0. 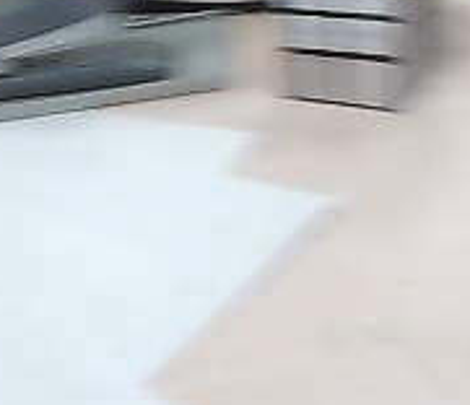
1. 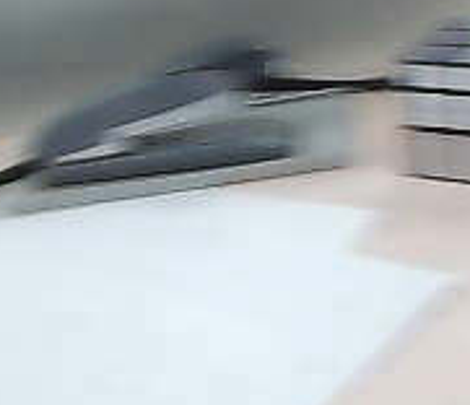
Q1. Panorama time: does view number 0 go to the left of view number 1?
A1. No

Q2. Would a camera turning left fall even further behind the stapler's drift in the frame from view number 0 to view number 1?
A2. Yes

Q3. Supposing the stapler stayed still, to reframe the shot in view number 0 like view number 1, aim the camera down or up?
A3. Up

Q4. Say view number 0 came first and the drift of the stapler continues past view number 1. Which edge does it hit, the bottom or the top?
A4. The bottom

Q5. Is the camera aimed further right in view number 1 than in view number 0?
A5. No

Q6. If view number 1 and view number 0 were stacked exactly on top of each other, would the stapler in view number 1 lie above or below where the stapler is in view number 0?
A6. Below

